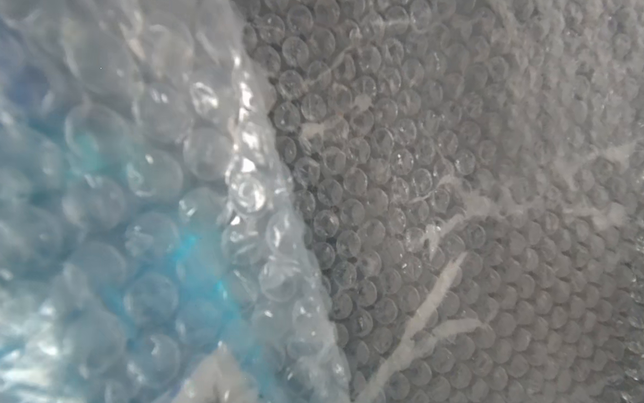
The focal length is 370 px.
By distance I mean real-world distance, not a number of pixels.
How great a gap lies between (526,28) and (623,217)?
0.307 ft

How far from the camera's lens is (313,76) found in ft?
0.441

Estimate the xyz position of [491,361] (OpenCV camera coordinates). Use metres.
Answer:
(0.074, 0.065, 0.151)

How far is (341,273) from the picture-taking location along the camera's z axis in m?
0.138

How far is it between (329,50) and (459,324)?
114mm

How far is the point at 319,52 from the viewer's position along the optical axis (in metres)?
0.135

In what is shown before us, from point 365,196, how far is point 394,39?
0.057 m

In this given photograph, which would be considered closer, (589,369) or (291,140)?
(291,140)

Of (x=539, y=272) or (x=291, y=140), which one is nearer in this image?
(x=291, y=140)

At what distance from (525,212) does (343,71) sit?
0.095 meters

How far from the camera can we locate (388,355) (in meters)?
0.142

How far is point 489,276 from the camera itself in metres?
0.151

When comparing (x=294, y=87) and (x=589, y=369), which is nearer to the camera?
(x=294, y=87)

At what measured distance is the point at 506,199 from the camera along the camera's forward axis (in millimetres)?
151

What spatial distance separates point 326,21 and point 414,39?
3.5 cm

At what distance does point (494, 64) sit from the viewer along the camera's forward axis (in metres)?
0.150

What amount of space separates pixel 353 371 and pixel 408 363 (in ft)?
0.078

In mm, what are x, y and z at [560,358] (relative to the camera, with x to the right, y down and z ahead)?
(109, 67, 157)

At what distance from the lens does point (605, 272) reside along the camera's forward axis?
0.527 ft

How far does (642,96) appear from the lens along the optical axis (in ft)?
0.553

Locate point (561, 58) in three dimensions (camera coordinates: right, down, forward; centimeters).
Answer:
(10.5, -5.8, 15.7)
